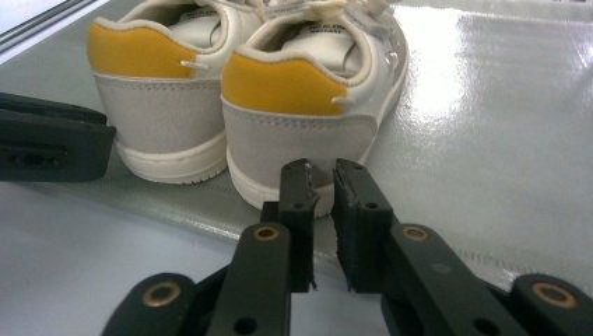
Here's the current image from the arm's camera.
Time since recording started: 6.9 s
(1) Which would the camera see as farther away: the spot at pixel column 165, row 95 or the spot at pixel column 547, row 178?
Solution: The spot at pixel column 547, row 178.
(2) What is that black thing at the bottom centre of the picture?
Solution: A robot gripper's jaws
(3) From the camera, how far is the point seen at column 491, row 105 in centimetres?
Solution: Approximately 17.8 centimeters.
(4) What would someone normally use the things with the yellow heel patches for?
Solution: They are worn on the feet to protect them while walking.
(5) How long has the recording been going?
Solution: 6.9 seconds
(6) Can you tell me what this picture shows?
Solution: A black gripper is positioned in front of a pair of off-white and grey sneakers with yellow heel patches, sitting on a shiny grey surface.
